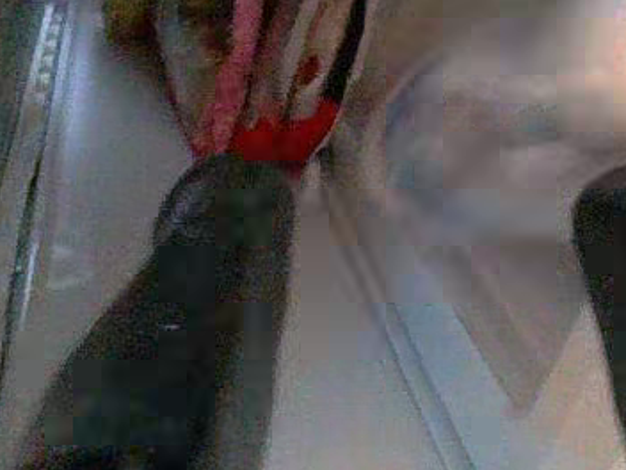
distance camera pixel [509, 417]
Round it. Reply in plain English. Approximately 29 cm.
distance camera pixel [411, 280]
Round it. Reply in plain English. Approximately 36 cm.
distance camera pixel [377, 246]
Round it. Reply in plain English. Approximately 39 cm.
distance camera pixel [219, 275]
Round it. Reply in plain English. Approximately 7 cm.
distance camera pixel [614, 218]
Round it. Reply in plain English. Approximately 9 cm.
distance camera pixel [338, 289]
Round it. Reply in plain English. Approximately 37 cm.
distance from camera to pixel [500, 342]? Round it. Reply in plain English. About 32 cm.
